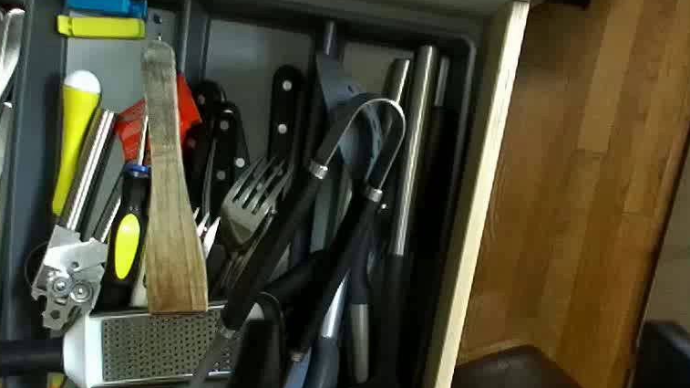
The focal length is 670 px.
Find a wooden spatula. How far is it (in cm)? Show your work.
Location: (171, 183)
Opposite edges: (155, 41), (179, 312)
Apparent size = √((179 - 155)² + (312 - 41)²) = 272 px
True size ≈ 20.6 cm
Distance = focal length · true size / apparent size = 670 · 20.6 / 272 = 50.7 cm
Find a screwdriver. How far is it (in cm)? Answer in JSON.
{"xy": [127, 227], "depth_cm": 51.3}
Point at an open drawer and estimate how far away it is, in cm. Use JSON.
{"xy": [481, 209], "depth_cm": 47.4}
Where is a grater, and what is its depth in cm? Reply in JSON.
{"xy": [150, 346], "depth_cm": 53.6}
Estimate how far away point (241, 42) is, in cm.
53.4
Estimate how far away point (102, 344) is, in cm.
53.9
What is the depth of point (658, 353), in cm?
15.0
